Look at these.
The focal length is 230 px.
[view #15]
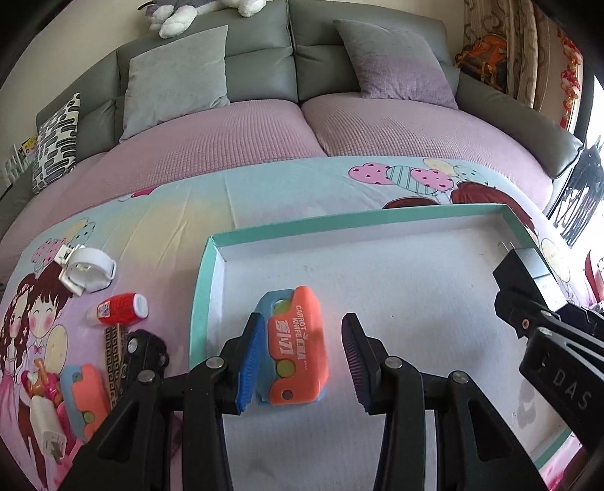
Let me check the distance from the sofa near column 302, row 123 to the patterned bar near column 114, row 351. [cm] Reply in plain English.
Going straight from the sofa near column 302, row 123 to the patterned bar near column 114, row 351 covers 54.1cm.
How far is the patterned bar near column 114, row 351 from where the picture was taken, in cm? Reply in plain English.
The scene depth at the patterned bar near column 114, row 351 is 12.3cm.
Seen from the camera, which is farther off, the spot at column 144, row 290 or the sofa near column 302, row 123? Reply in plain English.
In terms of distance to the camera, between the spot at column 144, row 290 and the sofa near column 302, row 123 the larger belongs to the sofa near column 302, row 123.
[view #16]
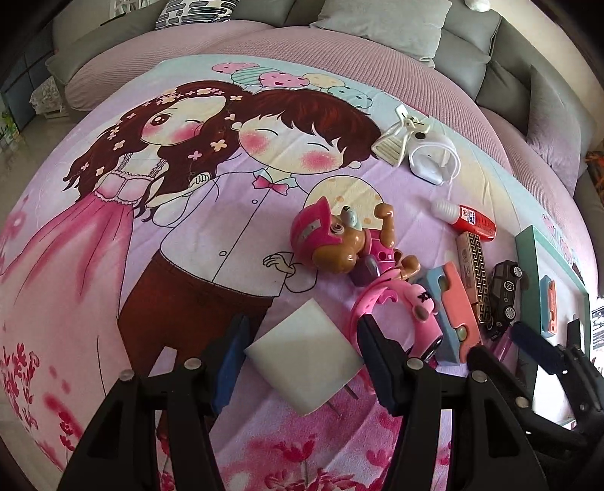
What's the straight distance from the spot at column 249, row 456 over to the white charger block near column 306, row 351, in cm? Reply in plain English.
The segment joining the spot at column 249, row 456 and the white charger block near column 306, row 351 has a length of 7.5cm.
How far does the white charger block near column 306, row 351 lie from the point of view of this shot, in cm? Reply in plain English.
The white charger block near column 306, row 351 has a depth from the camera of 9.2cm.
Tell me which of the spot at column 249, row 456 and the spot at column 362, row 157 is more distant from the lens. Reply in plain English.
Of the spot at column 249, row 456 and the spot at column 362, row 157, the more remote from the camera is the spot at column 362, row 157.
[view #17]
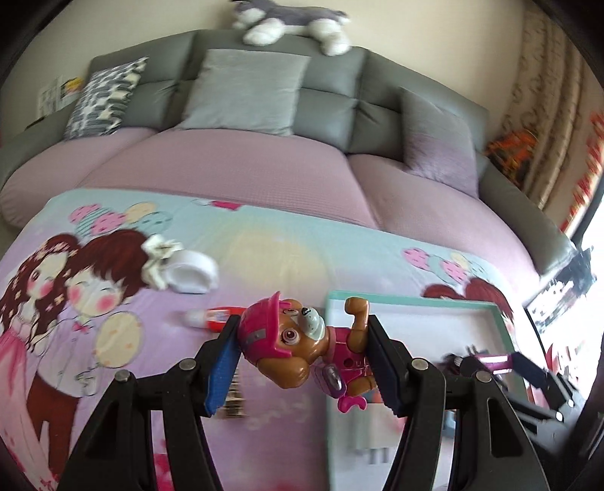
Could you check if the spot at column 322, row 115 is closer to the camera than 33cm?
no
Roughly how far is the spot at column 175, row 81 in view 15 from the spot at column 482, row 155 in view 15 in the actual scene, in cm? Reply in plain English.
Between the spot at column 175, row 81 in view 15 and the spot at column 482, row 155 in view 15, the distance is 87.4cm.
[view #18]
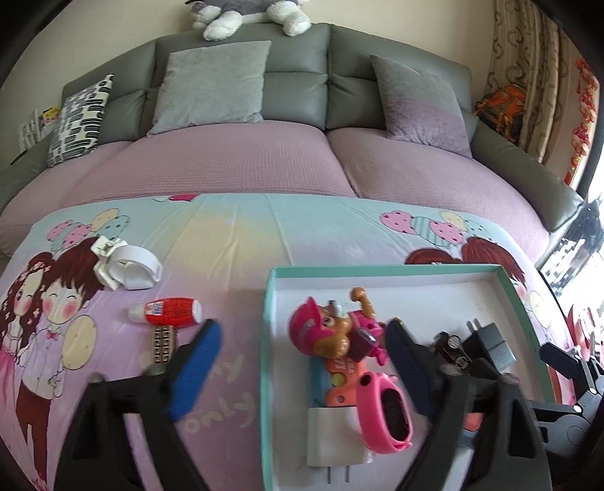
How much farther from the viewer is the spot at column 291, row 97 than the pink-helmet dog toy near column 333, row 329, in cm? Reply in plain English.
With the pink-helmet dog toy near column 333, row 329 set to zero depth, the spot at column 291, row 97 sits at 60.6cm.
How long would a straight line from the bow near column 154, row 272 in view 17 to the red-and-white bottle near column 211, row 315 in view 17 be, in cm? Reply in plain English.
A straight line from the bow near column 154, row 272 in view 17 to the red-and-white bottle near column 211, row 315 in view 17 would be 7.8cm long.
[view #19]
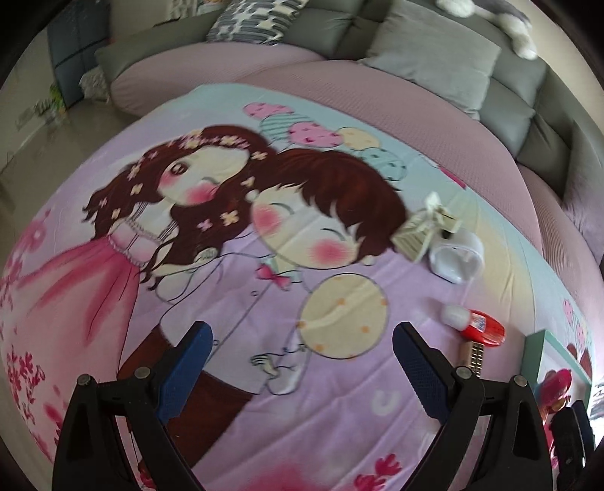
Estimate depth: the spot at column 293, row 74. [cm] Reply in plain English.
The distance from the camera to the spot at column 293, row 74 comes out to 41.8cm.
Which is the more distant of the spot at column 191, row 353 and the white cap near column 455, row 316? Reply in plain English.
Of the two, the spot at column 191, row 353 and the white cap near column 455, row 316, the farther is the white cap near column 455, row 316.
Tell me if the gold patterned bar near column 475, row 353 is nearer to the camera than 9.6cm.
no
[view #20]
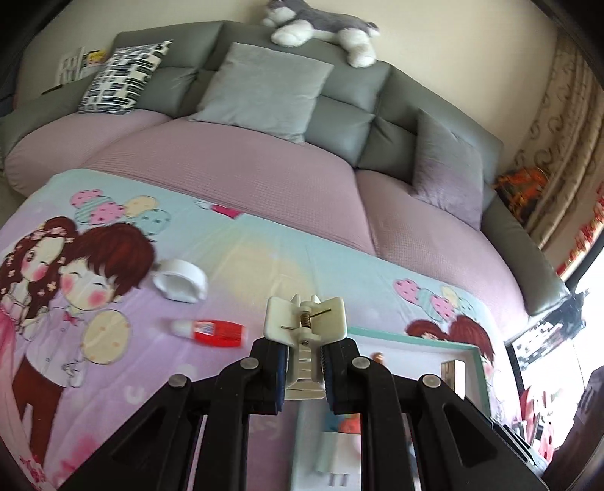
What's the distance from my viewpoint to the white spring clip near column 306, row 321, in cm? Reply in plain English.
In this image, the depth of the white spring clip near column 306, row 321 is roughly 9.8cm.
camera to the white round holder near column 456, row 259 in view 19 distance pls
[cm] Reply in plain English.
The range from the camera to the white round holder near column 456, row 259 in view 19 is 17.6cm.
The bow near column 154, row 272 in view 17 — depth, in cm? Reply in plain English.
From where the picture was taken, the bow near column 154, row 272 in view 17 is about 20.7cm away.
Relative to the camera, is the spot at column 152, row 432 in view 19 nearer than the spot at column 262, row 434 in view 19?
yes
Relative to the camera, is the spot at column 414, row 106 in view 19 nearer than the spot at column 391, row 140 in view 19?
no
